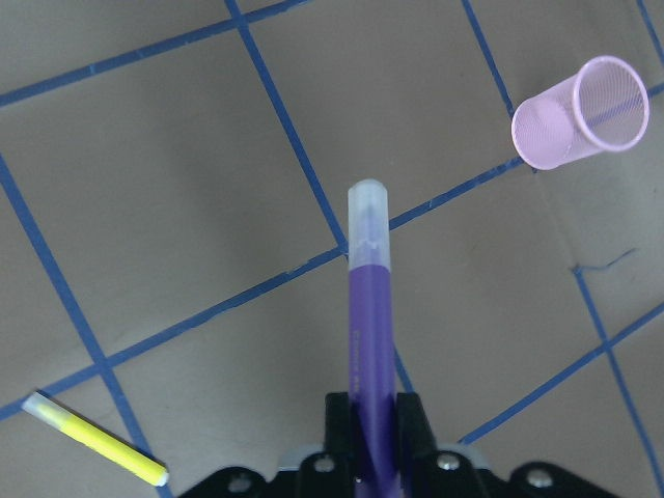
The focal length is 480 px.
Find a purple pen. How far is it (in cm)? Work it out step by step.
Pixel: (369, 331)
Endpoints: (350, 339), (392, 338)
Size in the image = √((392 − 350)² + (339 − 338)²) = 42 px
Physical size ≈ 1.4 cm
Distance from the camera = focal length × physical size / size in the image = 480 × 1.4 / 42 = 16.0 cm
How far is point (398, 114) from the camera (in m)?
0.50
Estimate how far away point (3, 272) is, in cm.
39.4
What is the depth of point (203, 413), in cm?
44.1
